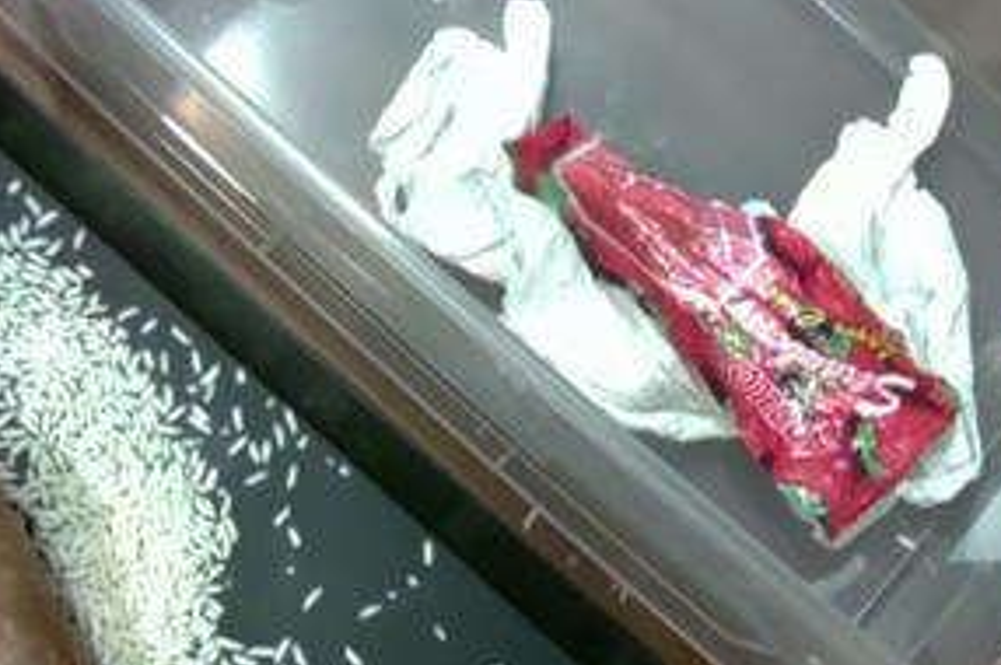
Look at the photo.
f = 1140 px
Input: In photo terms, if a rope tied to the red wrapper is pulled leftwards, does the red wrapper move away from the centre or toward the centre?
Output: toward the centre
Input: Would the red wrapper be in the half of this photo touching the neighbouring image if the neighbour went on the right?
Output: yes
